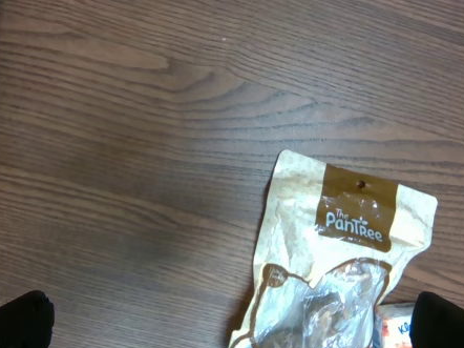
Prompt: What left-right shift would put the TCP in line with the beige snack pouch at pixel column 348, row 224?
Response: right 4.0 inches

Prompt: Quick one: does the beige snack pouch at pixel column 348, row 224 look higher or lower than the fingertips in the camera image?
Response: higher

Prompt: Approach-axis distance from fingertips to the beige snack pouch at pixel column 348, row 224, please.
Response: around 6.9 inches

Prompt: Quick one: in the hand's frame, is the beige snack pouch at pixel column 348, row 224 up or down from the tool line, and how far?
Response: down 3.1 inches

